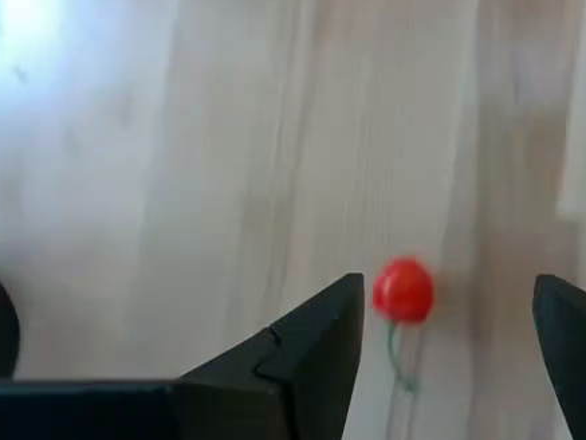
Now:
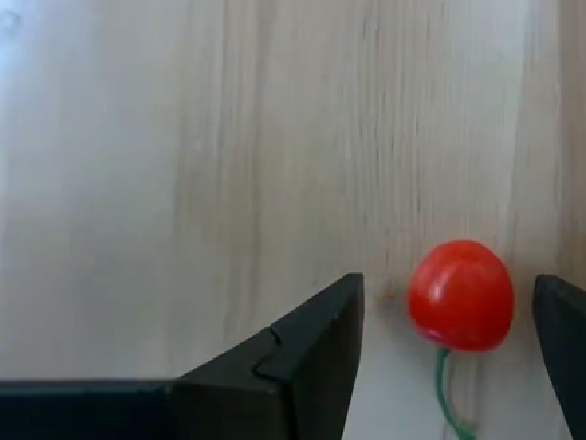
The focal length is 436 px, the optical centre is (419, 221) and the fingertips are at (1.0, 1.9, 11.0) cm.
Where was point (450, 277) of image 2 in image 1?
[395, 279]
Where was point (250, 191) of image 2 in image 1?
[286, 219]
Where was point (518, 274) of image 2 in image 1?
[446, 279]
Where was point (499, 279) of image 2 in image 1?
[428, 279]
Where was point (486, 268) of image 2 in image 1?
[420, 272]
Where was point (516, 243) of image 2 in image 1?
[446, 260]
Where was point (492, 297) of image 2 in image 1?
[422, 288]
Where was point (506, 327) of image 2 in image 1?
[431, 309]
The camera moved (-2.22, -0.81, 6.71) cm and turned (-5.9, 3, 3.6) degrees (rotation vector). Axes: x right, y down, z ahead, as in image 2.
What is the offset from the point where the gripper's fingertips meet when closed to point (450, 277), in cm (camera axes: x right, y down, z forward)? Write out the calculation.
In image 1: (395, 279)
Lens distortion: small
Without the rotation = (395, 279) rotated by (5.9, -3, -3.6) degrees = (375, 236)
Disparity in x = 375 − 450 = -75 px
Pixels from centre = 375 − 419 = -44 px
Depth = (focal length × move right − pixels from centre × move ahead) ÷ disparity = (436 × (-2.22) − (-44) × 6.71) ÷ (-75) = (-967.92 − (-295.24)) ÷ (-75) = -672.68 ÷ (-75) = 9.0 cm
Right of the camera = (x − centre x) × depth ÷ focal length = (450 − 419) × 9.0 ÷ 436 = 0.6 cm
Down from the camera = (y − centre y) × depth ÷ focal length = (277 − 221) × 9.0 ÷ 436 = 1.2 cm
From the fingertips = (right, down, depth) − fingertips = (0.6, 1.2, 9.0) − (1.0, 1.9, 11.0) = (-0.4, -0.7, -2.0) cm
Between the fingers? maybe
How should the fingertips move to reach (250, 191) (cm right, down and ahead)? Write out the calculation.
In image 1: (286, 219)
Lens distortion: small
Without the rotation = (286, 219) rotated by (5.9, -3, -3.6) degrees = (259, 183)
Disparity in x = 259 − 250 = 9 px, too small to triangulate
Depth ≈ 11.1 cm
Right of the camera = (x − centre x) × depth ÷ focal length = (250 − 419) × 11.1 ÷ 436 = -4.3 cm
Down from the camera = (y − centre y) × depth ÷ focal length = (191 − 221) × 11.1 ÷ 436 = -0.8 cm
From the fingertips = (right, down, depth) − fingertips = (-4.3, -0.8, 11.1) − (1.0, 1.9, 11.0) = (-5.3, -2.7, 0.1) cm
Between the fingers? no
